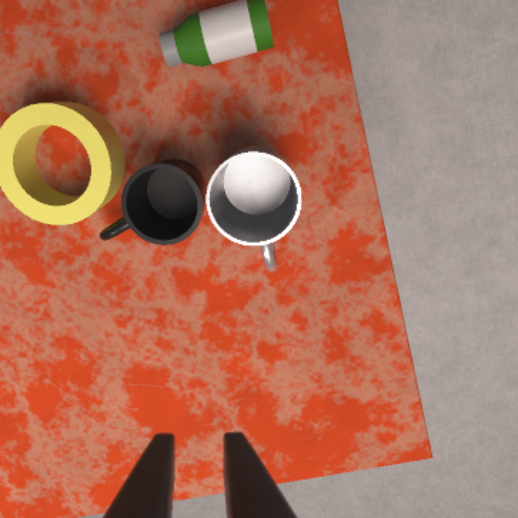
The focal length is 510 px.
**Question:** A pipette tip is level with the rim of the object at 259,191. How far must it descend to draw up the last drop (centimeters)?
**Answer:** 8.6

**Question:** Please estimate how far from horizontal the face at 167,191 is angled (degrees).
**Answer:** 0

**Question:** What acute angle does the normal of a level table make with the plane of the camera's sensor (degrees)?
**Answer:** 72

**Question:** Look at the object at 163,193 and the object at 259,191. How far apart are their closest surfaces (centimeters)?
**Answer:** 0.7

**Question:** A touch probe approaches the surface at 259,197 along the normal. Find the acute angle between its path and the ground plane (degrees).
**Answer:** 90

